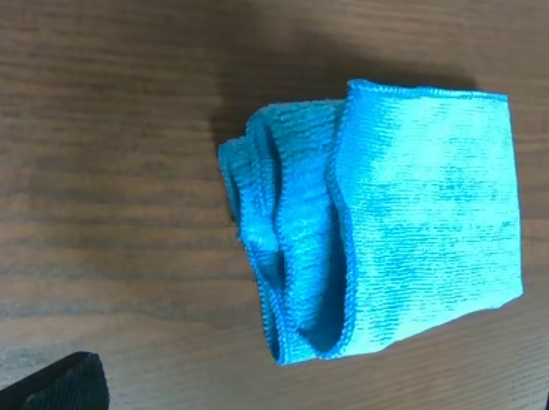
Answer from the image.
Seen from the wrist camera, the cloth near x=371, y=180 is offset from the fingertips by 22 mm to the right.
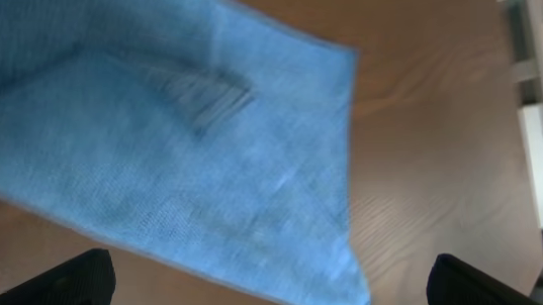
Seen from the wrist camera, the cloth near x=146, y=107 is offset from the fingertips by 74 mm to the left.
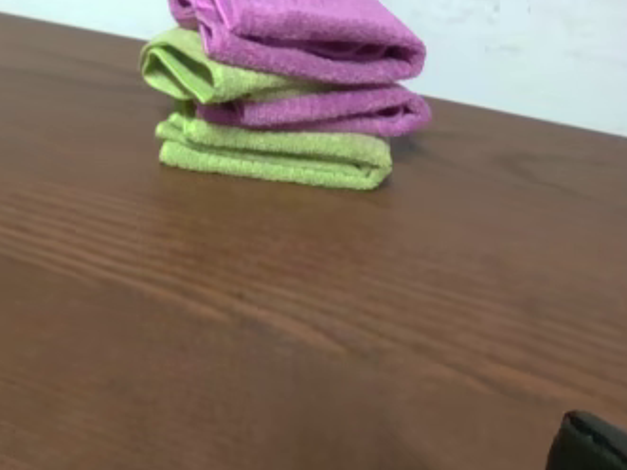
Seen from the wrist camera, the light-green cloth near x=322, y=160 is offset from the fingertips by 41 mm to the right.
